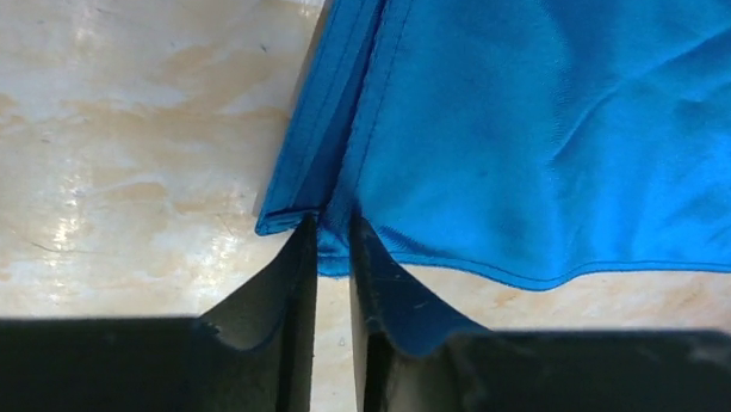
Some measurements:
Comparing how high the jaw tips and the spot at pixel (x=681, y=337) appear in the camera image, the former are higher.
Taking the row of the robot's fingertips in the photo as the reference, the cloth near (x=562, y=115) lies above it.
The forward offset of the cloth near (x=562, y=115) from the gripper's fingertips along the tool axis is 24 millimetres.
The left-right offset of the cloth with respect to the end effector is 65 millimetres right.
